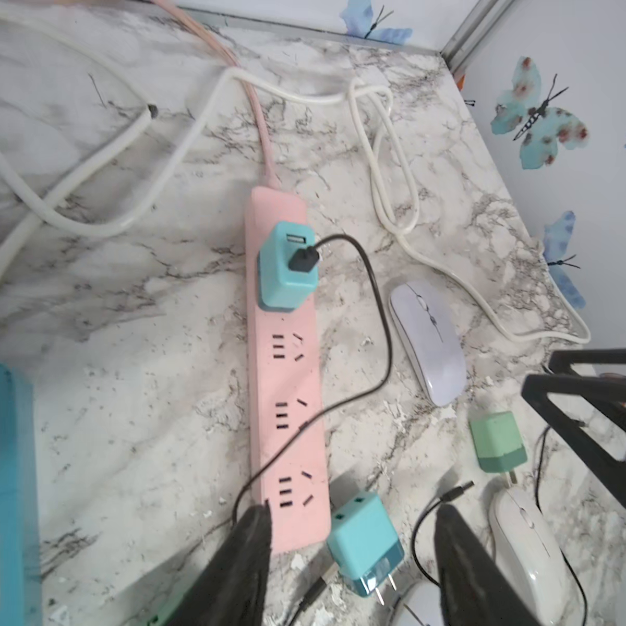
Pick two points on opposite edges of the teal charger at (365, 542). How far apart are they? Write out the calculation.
Actual span: about 4.4 cm
Endpoints: (334, 558), (394, 529)
Span in pixels = sqrt((394 - 334)^2 + (558 - 529)^2) = 67 px
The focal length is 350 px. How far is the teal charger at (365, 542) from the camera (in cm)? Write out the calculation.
Distance = focal length * actual span / span in pixels = 350 * 4.4 / 67 = 23.0 cm
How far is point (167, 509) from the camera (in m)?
0.203
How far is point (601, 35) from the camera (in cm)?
44.6
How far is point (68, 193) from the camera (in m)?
0.220
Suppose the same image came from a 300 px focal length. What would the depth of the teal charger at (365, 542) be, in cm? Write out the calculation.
Distance = focal length * actual span / span in pixels = 300 * 4.4 / 67 = 19.7 cm
